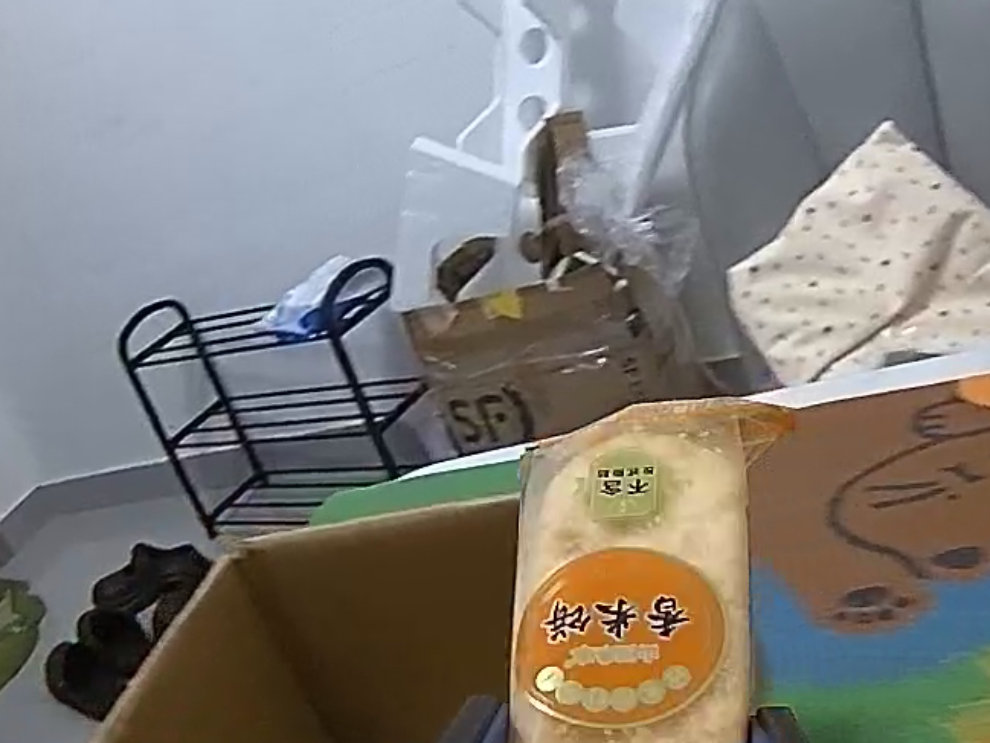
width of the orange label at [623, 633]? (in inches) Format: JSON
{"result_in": 1.0}
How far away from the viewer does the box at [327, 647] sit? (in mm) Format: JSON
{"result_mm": 370}
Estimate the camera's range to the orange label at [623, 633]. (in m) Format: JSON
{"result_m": 0.139}
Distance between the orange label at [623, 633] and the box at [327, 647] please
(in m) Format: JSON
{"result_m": 0.256}
